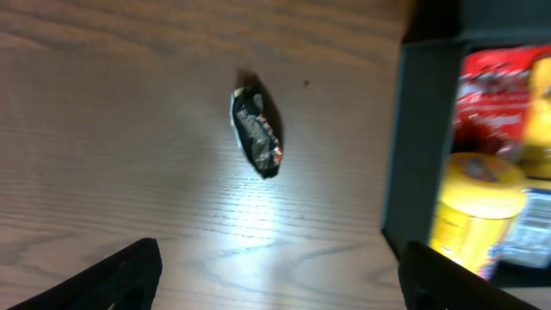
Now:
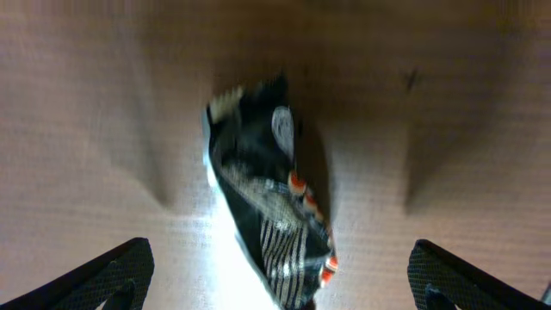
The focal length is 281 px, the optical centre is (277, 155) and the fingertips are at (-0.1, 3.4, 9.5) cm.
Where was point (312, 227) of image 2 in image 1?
[270, 136]
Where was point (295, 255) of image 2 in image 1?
[265, 150]
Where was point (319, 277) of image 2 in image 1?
[275, 157]
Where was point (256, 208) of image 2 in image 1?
[250, 132]
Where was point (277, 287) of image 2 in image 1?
[259, 165]
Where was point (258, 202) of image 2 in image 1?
[250, 128]
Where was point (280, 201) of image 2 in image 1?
[258, 126]
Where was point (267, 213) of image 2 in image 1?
[254, 134]
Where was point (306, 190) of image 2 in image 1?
[266, 120]
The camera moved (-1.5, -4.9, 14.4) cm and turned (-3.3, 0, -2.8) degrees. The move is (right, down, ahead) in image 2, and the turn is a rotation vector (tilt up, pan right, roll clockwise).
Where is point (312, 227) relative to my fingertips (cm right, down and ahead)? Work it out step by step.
In image 1: (270, 136)
Lens distortion: small
Without the rotation = (270, 136) rotated by (3.3, 0, 2.8) degrees = (271, 119)
Shift in y = 119 - 227 = -108 px
Pixels from centre = 119 - 155 = -36 px
Depth = (focal length * move down - pixels from centre * move ahead) / shift = (281 * (-4.9) - (-36) * 14.4) / (-108) = (-1376.9 - (-518.4)) / (-108) = -858.5 / (-108) = 7.9 cm
Right of the camera = (x - centre x) * depth / focal length = (312 - 277) * 7.9 / 281 = 1.0 cm
Down from the camera = (y - centre y) * depth / focal length = (227 - 155) * 7.9 / 281 = 2.0 cm
Offset = (right, down, depth) - fingertips = (1.0, 2.0, 7.9) - (-0.1, 3.4, 9.5) = (1.1, -1.4, -1.6) cm
Between the fingers? no
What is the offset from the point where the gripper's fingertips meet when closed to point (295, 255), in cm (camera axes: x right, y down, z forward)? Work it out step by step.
In image 1: (265, 150)
Lens distortion: small
Without the rotation = (265, 150) rotated by (3.3, 0, 2.8) degrees = (266, 133)
Shift in y = 133 - 255 = -122 px
Pixels from centre = 133 - 155 = -22 px
Depth = (focal length * move down - pixels from centre * move ahead) / shift = (281 * (-4.9) - (-22) * 14.4) / (-122) = (-1376.9 - (-316.8)) / (-122) = -1060.1 / (-122) = 8.7 cm
Right of the camera = (x - centre x) * depth / focal length = (295 - 277) * 8.7 / 281 = 0.6 cm
Down from the camera = (y - centre y) * depth / focal length = (255 - 155) * 8.7 / 281 = 3.1 cm
Offset = (right, down, depth) - fingertips = (0.6, 3.1, 8.7) - (-0.1, 3.4, 9.5) = (0.7, -0.3, -0.8) cm
Between the fingers? yes
